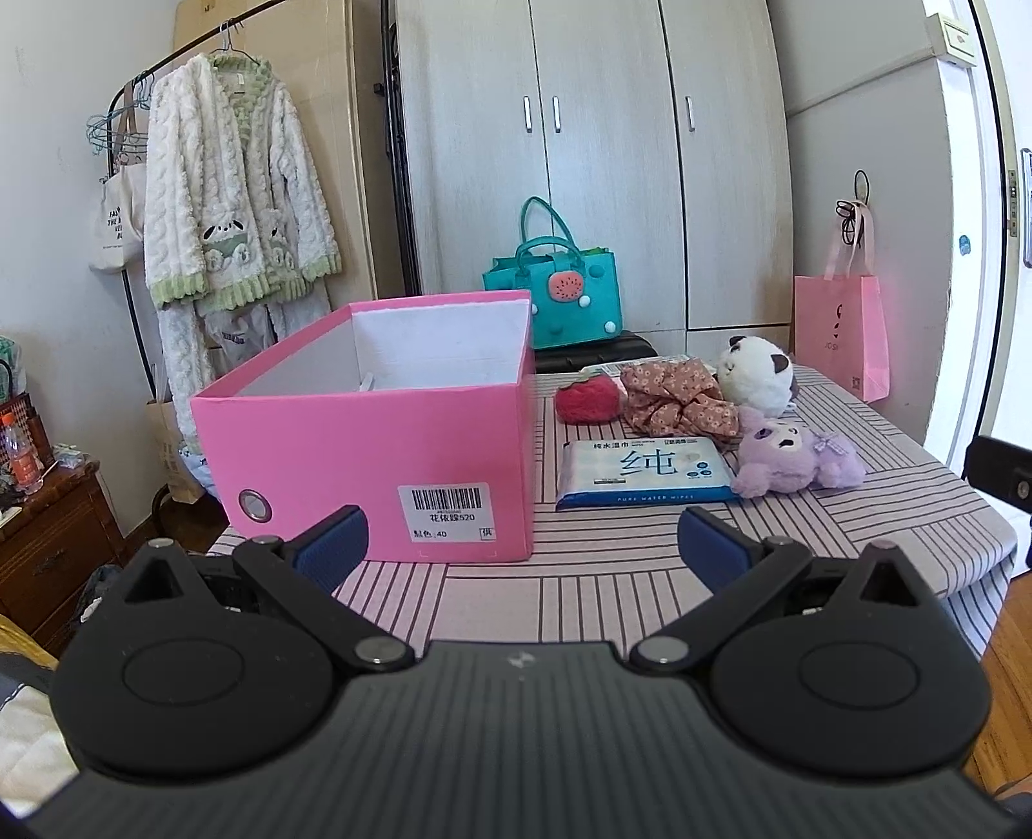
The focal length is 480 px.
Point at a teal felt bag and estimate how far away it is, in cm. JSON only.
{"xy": [559, 303], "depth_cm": 101.6}
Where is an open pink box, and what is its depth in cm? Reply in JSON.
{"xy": [388, 446], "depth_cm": 23.1}
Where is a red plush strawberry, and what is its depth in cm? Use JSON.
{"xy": [587, 398], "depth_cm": 41.0}
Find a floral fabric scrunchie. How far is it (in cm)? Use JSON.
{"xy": [678, 401], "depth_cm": 37.2}
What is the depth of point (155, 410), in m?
1.121
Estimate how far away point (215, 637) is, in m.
0.050
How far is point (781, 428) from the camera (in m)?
0.305
